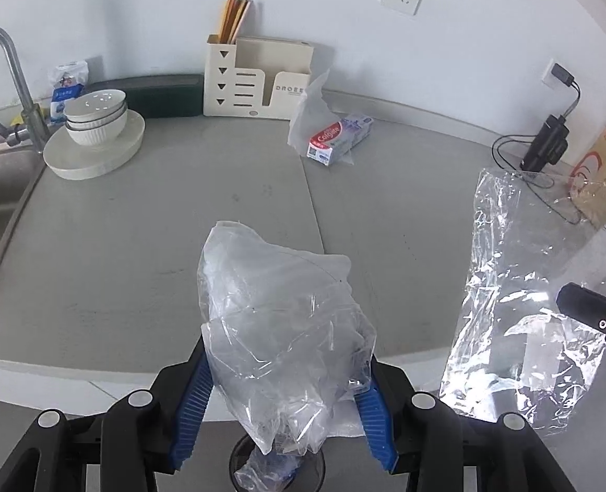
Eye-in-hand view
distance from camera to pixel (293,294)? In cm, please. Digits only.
10.2

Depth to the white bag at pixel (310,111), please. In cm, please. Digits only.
59.4

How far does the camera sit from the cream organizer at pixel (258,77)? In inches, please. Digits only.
22.2

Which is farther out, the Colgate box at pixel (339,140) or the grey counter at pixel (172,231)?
Colgate box

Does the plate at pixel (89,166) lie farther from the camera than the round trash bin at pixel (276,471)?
no

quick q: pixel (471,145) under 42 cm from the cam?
no

